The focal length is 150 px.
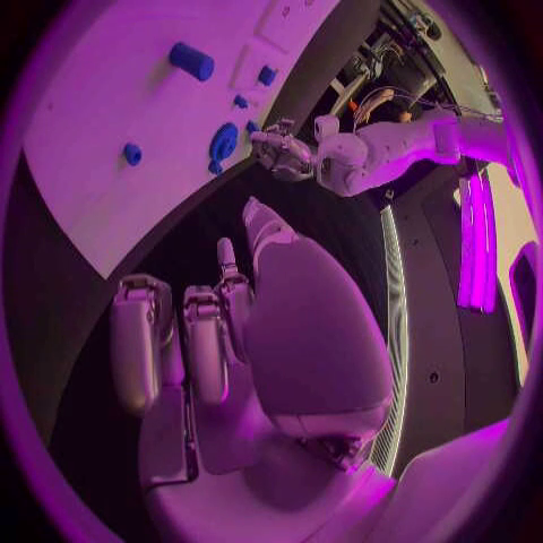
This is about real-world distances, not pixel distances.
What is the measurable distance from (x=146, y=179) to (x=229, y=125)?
14.2 centimetres

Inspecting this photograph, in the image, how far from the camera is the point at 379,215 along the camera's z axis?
2098mm

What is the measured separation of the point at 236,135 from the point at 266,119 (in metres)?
0.130

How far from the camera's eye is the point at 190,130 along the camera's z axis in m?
0.144

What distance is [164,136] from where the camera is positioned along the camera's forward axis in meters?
0.114

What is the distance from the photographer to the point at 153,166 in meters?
0.129

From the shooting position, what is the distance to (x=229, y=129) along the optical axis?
0.195m

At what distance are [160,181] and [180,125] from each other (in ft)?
0.216

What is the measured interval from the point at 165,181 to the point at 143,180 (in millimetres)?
42

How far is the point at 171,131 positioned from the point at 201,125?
51mm

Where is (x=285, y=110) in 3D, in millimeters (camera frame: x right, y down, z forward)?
(49, -354, 328)

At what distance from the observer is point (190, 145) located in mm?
163

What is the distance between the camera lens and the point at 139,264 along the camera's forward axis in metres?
0.221

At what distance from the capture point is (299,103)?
357mm

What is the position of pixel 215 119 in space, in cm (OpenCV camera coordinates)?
(-7.3, -17.1, 16.6)

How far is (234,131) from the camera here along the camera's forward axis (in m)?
0.207

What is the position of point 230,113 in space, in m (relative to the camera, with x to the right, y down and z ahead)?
(-0.057, -0.193, 0.181)
